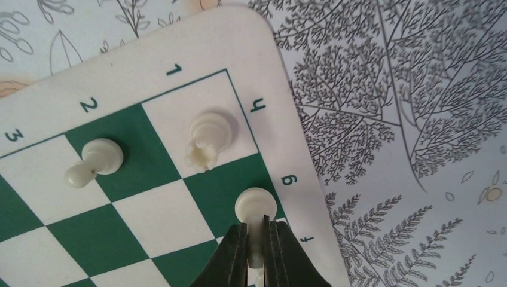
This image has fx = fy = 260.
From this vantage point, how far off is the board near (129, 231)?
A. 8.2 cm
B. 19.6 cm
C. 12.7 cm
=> C
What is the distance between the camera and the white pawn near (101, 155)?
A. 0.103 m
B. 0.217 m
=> A
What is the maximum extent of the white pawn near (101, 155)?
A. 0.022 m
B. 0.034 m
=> A
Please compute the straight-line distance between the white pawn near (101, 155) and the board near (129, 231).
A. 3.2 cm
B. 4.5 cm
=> B
